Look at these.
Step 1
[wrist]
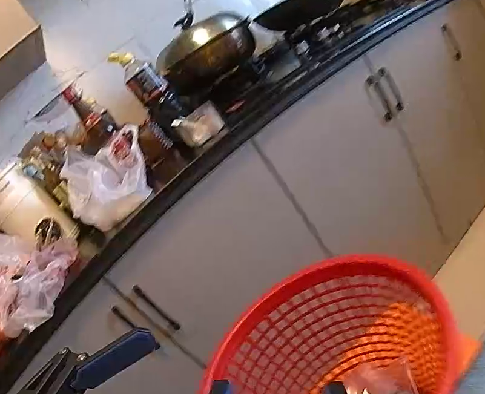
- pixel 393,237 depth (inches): 38
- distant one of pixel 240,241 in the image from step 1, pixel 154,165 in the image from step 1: pixel 154,165 in the image from step 1
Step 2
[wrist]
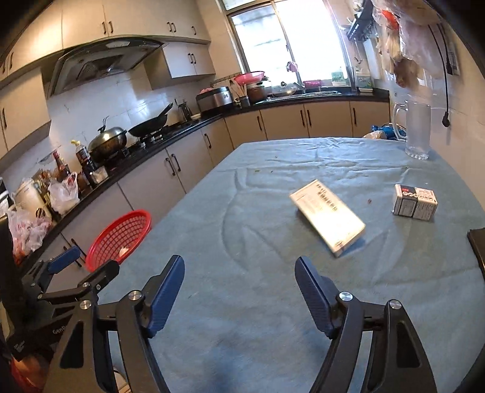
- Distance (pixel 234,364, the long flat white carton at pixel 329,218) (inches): 8
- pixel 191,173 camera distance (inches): 49
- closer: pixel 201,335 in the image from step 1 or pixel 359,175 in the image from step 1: pixel 201,335 in the image from step 1
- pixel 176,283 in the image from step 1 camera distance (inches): 27
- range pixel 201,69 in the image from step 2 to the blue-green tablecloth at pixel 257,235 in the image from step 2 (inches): 80
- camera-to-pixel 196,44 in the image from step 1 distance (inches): 35
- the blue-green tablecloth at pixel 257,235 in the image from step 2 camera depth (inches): 10
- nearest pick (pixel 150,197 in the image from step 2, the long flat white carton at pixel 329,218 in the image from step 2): long flat white carton at pixel 329,218 in the image from step 2
